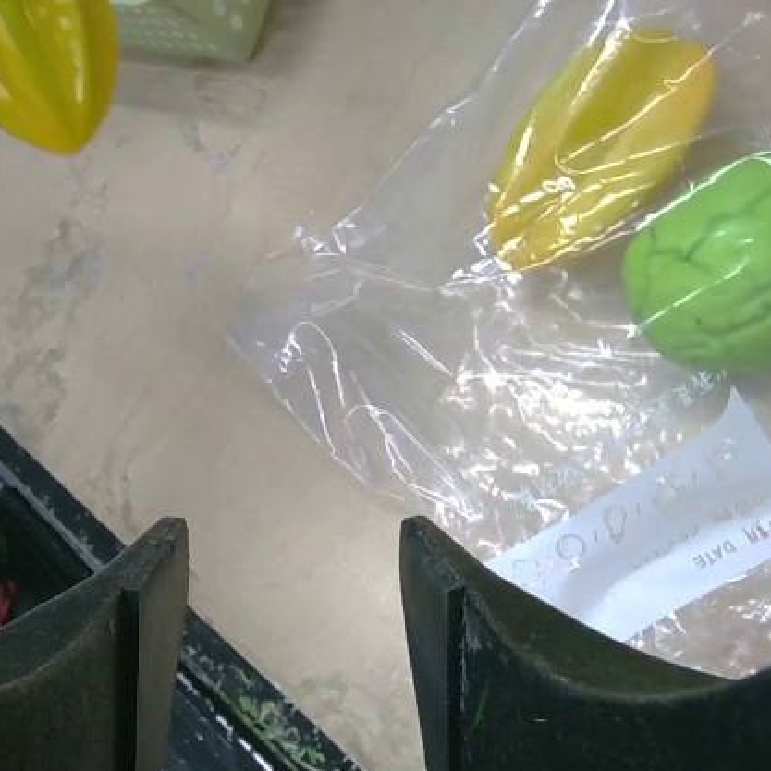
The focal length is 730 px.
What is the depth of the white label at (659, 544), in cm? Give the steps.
Real size ≈ 4.2 cm
Edges: (619, 487), (697, 597)
Size in the image = √((697 - 619)² + (597 - 487)²) = 135 px
Distance from the camera = focal length × real size / size in the image = 730 × 4.2 / 135 = 22.7 cm
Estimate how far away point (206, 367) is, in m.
0.445
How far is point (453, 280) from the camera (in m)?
0.344
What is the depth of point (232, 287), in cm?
43.5
